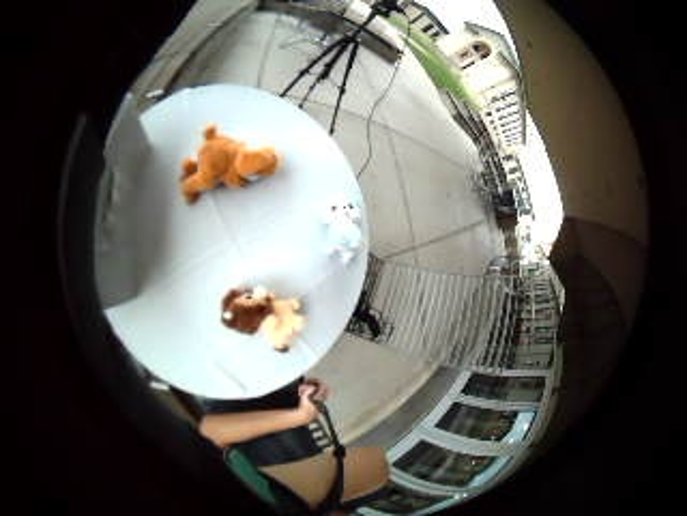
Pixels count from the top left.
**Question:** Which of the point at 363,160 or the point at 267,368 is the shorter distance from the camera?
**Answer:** The point at 267,368.

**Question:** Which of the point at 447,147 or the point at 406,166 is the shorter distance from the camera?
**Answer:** The point at 406,166.

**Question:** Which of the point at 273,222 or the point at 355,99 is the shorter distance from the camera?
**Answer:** The point at 273,222.

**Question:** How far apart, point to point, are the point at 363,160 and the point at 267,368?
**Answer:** Approximately 1.63 m.

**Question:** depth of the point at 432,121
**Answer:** Approximately 2.43 m.

